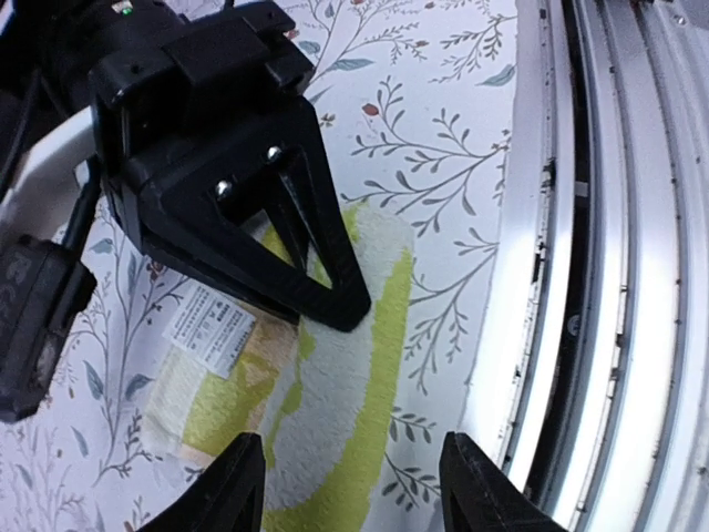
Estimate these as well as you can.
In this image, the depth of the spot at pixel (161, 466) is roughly 16.6 centimetres.
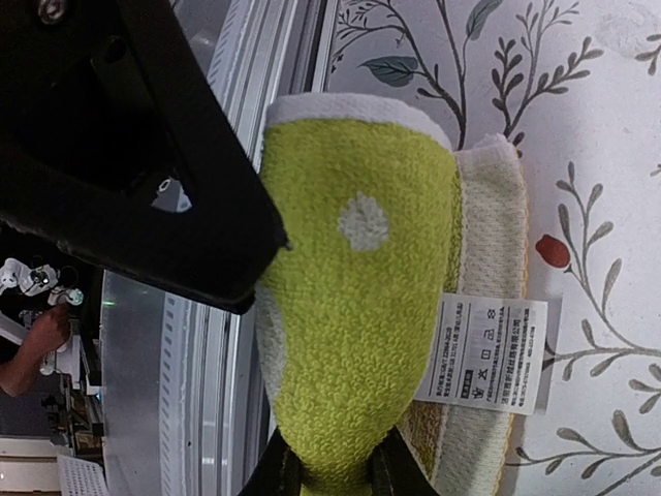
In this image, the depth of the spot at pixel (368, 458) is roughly 7.0 centimetres.
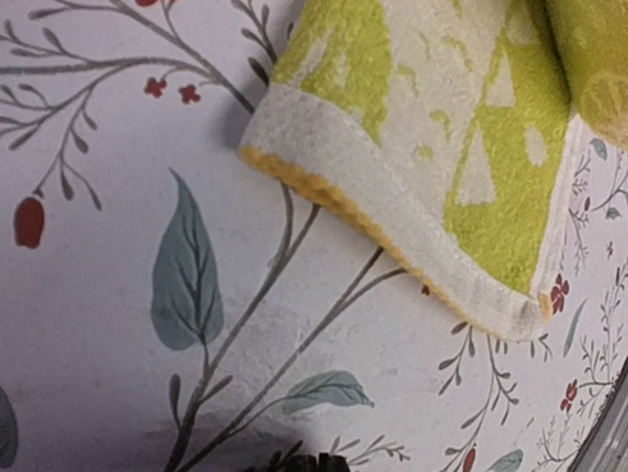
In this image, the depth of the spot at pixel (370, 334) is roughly 10.2 centimetres.
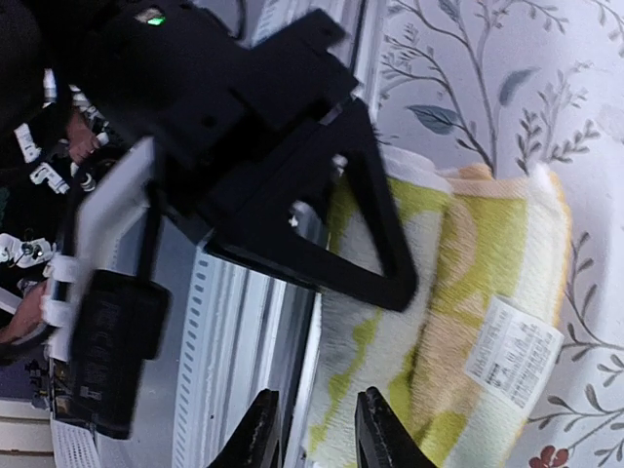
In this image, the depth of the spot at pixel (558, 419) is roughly 9.0 centimetres.
